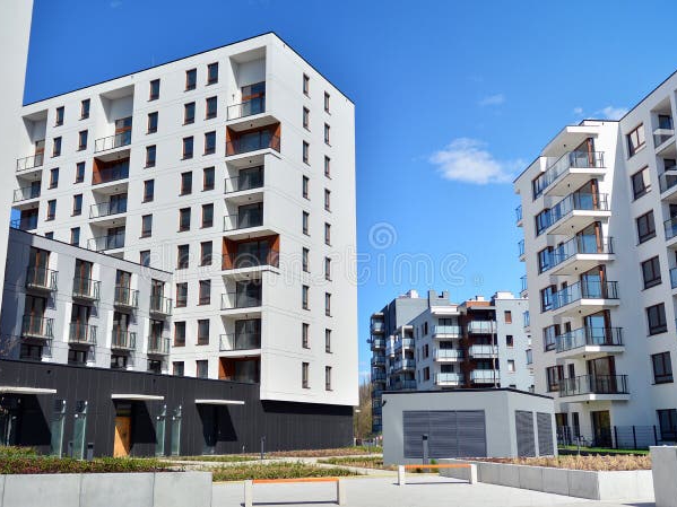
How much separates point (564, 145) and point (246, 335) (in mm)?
26500

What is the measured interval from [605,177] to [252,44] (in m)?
26.2

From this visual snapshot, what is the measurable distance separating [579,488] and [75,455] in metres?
24.3

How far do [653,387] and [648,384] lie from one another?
0.52 meters

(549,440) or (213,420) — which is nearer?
(549,440)

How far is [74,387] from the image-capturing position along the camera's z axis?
32.6 meters

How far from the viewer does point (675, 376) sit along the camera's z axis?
41.6 metres

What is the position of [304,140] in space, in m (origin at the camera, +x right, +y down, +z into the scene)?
(-2.58, -8.52, 53.06)

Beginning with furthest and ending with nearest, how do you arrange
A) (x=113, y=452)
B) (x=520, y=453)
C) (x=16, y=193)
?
(x=16, y=193)
(x=113, y=452)
(x=520, y=453)

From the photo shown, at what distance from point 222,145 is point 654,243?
29470 mm

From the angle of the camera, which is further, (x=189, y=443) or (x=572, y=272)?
(x=572, y=272)

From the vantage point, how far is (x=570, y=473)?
16.6 metres

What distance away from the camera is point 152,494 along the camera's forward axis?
537 inches

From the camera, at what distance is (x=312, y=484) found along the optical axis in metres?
21.8

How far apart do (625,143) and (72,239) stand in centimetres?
4125

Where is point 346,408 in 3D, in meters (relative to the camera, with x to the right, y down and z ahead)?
(0.59, 11.91, 54.28)

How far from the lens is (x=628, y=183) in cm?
4758

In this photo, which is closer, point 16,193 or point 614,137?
point 614,137

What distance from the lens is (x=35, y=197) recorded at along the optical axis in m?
58.2

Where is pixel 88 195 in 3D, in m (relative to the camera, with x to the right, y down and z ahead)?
(-19.65, -4.54, 54.70)

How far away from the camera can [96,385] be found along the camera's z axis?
3389 cm

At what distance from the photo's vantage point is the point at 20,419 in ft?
101

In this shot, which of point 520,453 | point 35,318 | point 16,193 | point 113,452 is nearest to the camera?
point 520,453
